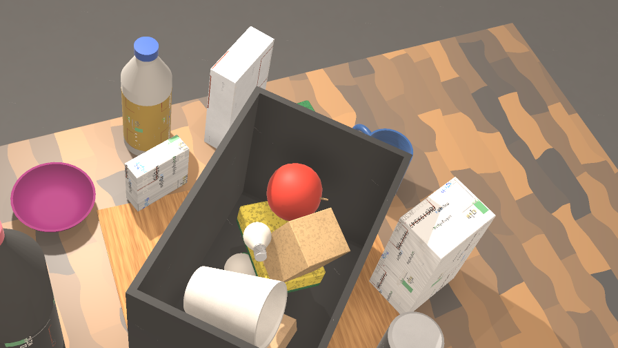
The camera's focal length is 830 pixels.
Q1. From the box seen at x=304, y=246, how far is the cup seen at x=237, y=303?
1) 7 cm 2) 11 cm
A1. 2) 11 cm

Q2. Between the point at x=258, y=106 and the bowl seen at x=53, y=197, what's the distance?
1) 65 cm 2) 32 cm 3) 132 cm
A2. 2) 32 cm

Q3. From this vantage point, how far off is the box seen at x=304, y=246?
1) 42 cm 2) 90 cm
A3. 2) 90 cm

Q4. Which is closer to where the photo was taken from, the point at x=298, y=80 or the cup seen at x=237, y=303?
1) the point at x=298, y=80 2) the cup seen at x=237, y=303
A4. 2) the cup seen at x=237, y=303

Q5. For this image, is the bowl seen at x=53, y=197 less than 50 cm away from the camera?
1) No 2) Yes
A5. 1) No

